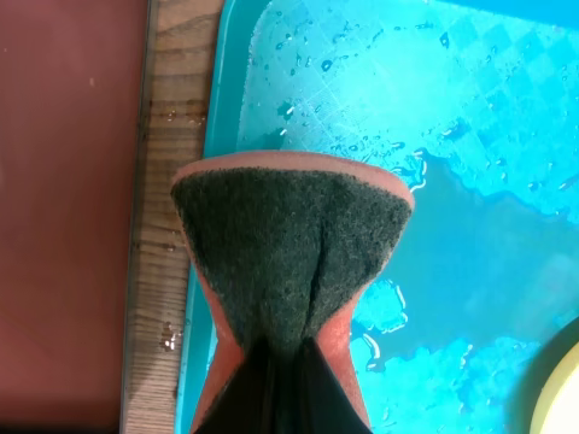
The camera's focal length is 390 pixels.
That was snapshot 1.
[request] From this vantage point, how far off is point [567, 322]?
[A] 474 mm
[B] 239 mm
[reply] B
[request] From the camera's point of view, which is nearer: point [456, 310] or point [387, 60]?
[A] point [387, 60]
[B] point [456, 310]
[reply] A
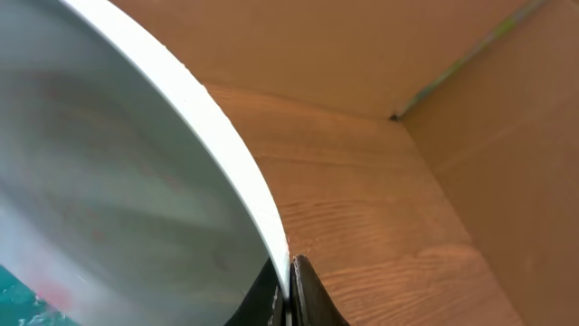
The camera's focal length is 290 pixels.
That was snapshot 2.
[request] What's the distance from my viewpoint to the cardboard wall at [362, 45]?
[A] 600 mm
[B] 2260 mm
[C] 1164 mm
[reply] A
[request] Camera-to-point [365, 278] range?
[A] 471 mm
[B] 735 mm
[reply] A
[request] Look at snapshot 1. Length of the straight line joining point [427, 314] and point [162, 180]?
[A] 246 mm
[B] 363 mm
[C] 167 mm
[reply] C
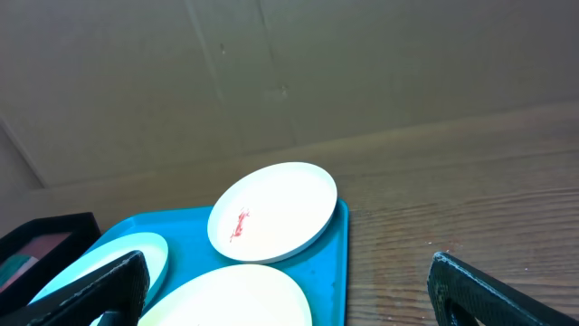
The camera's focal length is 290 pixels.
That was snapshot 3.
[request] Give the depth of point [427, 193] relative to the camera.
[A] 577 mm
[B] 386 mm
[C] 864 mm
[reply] B
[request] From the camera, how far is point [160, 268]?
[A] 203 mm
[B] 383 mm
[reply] B
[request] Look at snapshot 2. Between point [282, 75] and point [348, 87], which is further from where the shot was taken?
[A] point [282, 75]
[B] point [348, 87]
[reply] B
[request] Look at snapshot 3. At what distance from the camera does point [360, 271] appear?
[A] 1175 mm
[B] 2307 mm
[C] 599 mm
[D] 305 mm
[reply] D
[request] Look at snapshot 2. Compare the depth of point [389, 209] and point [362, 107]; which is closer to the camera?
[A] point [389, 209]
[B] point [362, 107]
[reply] A
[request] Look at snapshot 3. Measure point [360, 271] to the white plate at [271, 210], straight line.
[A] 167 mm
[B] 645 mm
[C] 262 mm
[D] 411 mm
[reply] A
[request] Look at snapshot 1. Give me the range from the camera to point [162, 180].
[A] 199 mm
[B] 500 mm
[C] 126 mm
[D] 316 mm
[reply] A
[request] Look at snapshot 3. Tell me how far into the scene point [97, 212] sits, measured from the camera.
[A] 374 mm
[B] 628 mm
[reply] B
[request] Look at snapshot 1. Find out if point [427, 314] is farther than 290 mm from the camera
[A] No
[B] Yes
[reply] A
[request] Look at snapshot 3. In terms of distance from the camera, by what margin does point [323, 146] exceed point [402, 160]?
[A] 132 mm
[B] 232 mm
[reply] A
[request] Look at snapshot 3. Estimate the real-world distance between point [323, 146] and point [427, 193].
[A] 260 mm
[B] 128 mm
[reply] A
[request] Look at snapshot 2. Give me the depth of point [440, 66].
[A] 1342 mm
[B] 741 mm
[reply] B
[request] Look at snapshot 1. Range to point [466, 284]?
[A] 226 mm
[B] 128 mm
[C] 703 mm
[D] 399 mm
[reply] A
